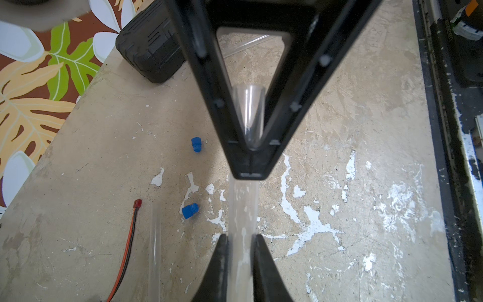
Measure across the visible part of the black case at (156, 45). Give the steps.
Physical size ≈ 14.6 cm
Opposite edges: (134, 17), (176, 70)
Apparent size = sqrt((176 - 134)^2 + (70 - 17)^2) = 68 px
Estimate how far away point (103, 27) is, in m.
0.477
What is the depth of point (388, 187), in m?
0.208
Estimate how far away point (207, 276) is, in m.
0.063
